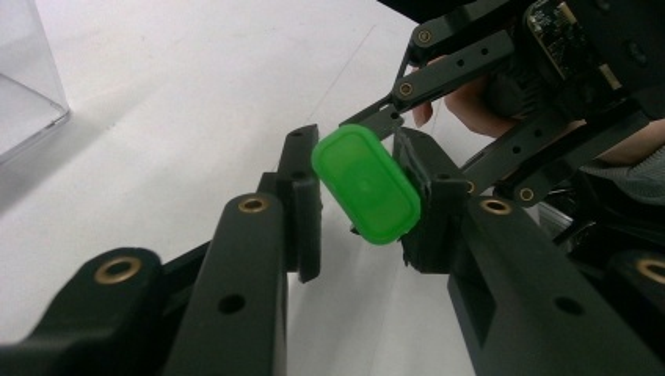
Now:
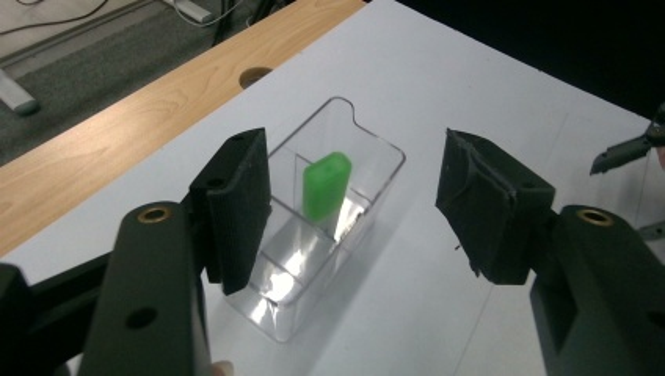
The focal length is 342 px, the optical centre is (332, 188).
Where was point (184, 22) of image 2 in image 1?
out of view
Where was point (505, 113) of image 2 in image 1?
[302, 16]
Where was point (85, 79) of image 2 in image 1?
out of view
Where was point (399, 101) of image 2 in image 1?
out of view
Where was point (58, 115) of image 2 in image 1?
out of view
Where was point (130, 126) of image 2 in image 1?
out of view
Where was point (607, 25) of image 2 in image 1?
out of view
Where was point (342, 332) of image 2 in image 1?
out of view
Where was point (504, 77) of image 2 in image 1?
out of view
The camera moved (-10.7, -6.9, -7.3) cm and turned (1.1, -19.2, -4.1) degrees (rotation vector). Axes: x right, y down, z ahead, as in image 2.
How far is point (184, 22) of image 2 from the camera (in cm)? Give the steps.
Same point in image 1: out of view, so can't triangulate
Depth ~ 151.2 cm
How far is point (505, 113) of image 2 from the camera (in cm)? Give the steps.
Same point in image 1: (302, 16)
Lens distortion: small
Without the rotation = (302, 16) rotated by (-1.1, 19.2, 4.1) degrees = (431, 21)
Parallax in y = 21 - 113 = -92 px
Pixels from centre = 21 - 188 = -167 px
Depth = (focal length * move down - pixels from centre * move ahead) / parallax = (342 * (-6.9) - (-167) * (-7.3)) / (-92) = (-2359.8 - 1219.1) / (-92) = -3578.9 / (-92) = 38.9 cm
